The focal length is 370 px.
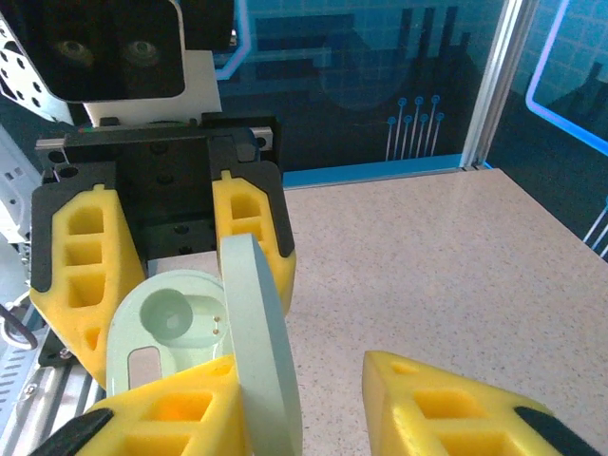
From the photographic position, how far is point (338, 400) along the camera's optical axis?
420 mm

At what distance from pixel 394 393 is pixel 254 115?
5.14 inches

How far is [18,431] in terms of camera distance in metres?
0.396

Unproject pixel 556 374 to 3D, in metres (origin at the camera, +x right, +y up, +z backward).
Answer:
(0.300, -0.171, -0.440)

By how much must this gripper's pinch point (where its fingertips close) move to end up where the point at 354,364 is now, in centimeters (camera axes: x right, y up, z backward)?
(5.9, -12.8, -36.2)

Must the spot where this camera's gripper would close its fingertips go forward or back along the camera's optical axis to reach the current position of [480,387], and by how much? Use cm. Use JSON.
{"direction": "back", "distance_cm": 2.4}

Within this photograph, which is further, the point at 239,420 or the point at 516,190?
the point at 516,190

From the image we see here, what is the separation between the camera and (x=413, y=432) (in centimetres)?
5.6

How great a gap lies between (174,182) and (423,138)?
0.777 metres

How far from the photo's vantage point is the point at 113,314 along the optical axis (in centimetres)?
11.1

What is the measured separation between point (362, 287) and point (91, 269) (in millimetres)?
465

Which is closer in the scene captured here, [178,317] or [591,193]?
[178,317]

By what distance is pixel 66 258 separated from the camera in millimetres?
116

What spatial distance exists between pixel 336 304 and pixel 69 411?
0.344 meters

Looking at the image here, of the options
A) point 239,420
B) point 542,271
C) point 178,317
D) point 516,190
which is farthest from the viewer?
point 516,190

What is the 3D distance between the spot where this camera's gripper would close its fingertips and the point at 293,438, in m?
0.021

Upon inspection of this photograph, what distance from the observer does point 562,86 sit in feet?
2.066

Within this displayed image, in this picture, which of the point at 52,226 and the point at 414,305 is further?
the point at 414,305

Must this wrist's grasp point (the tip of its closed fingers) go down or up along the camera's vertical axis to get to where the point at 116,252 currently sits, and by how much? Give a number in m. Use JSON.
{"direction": "up", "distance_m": 0.028}

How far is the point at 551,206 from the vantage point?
0.682m

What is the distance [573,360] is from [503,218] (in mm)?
289

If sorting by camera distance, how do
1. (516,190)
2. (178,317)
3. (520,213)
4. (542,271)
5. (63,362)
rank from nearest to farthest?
(178,317)
(63,362)
(542,271)
(520,213)
(516,190)

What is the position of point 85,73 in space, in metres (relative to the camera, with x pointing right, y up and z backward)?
(-0.064, 0.046, -0.107)

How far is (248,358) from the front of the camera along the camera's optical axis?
2.90 inches

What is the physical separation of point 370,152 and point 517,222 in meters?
0.331

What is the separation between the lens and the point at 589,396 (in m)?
0.420

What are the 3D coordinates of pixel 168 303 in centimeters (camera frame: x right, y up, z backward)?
(-4.3, -2.3, -11.7)
